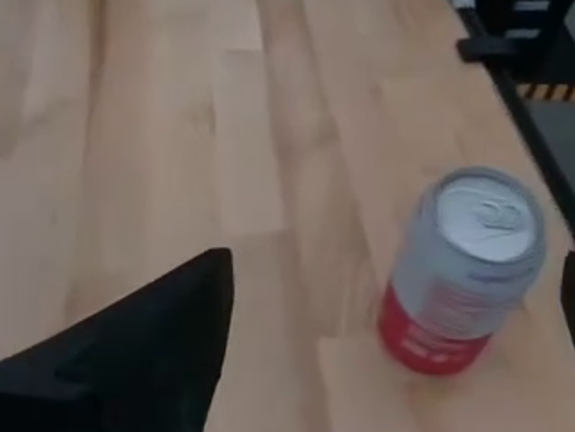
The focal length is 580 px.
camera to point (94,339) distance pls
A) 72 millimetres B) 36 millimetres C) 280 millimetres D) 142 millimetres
A) 72 millimetres
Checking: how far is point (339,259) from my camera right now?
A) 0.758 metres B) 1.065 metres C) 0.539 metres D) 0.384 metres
D) 0.384 metres
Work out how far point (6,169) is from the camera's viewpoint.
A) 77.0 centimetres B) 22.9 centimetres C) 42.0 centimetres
C) 42.0 centimetres
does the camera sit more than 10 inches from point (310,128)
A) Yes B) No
A) Yes
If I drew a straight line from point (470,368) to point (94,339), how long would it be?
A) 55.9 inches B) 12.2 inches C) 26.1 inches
B) 12.2 inches
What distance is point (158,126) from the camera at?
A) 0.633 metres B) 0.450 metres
B) 0.450 metres
